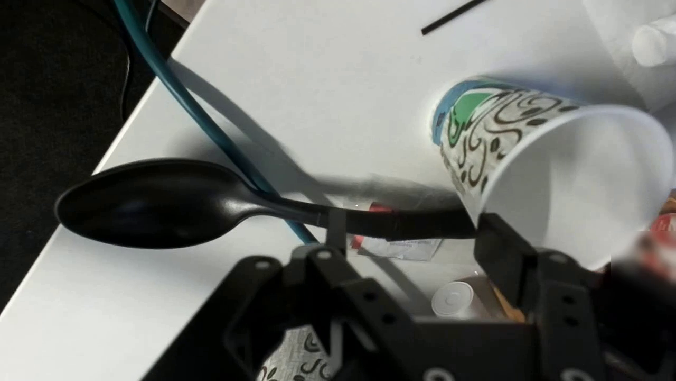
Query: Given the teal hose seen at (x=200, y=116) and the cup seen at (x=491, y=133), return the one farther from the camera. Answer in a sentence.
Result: That's the teal hose.
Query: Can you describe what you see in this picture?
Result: A black spoon lies on a white tabletop beside a tipped patterned paper cup, with a teal cable or tube, small clutter and the black gripper also in view.
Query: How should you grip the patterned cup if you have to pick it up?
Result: Grip it gently by the sides, since squeezing too hard could crush its thin wall.
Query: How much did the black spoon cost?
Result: I can't tell the spoon's price from the photo.
